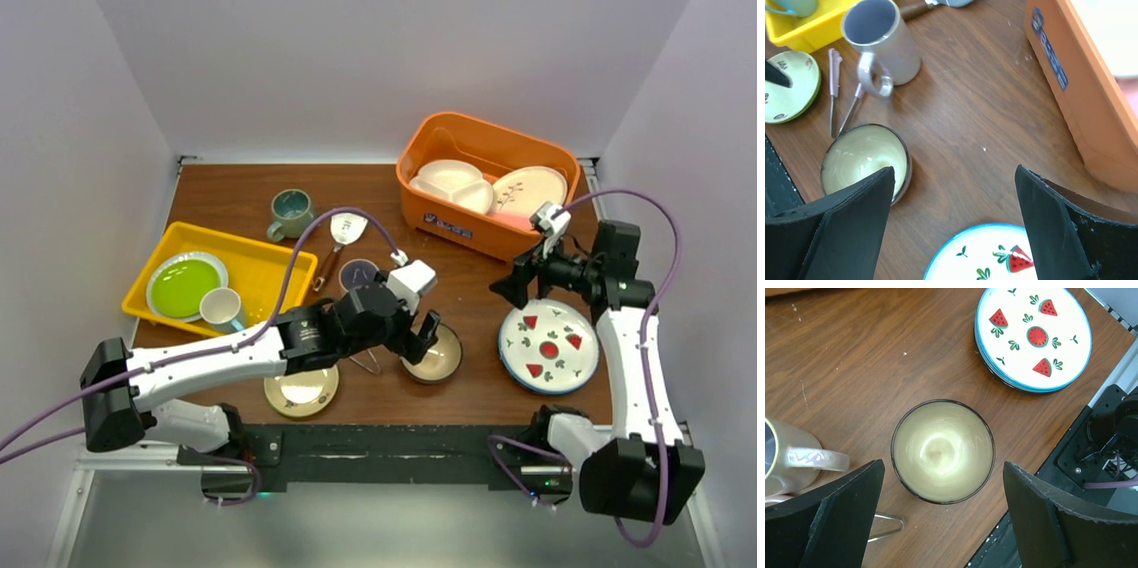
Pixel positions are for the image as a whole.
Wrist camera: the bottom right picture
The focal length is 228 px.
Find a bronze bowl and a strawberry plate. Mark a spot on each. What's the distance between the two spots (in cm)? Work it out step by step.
Bronze bowl: pixel (942, 451), depth ≈ 33.3 cm
Strawberry plate: pixel (1033, 338), depth ≈ 37.9 cm
Gap in the image plane ≈ 23.9 cm
Depth gap = 37.9 − 33.3 = 4.6 cm
Total distance = √(gap in the image plane² + depth gap²) = √(23.9² + 4.6²) = 24.3 cm
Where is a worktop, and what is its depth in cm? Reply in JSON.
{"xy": [852, 364], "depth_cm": 34.6}
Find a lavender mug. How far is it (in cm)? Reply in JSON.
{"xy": [788, 457], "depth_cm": 21.4}
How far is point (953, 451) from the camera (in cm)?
33.5
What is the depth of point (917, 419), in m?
0.297
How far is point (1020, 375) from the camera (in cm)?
35.7
